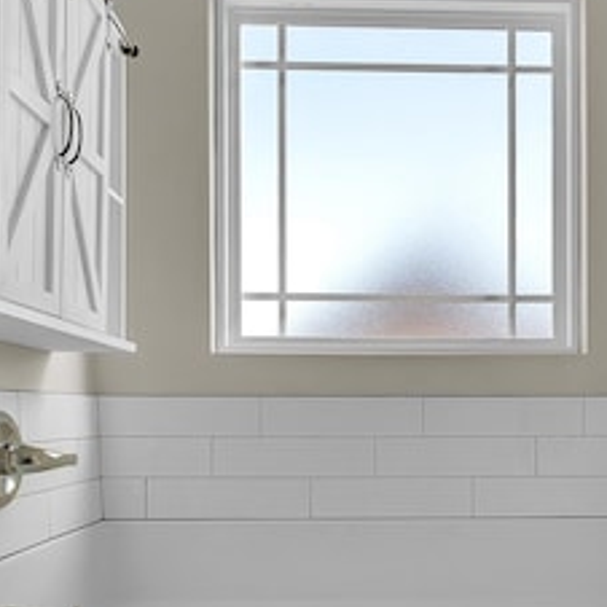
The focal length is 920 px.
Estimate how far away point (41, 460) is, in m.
1.49
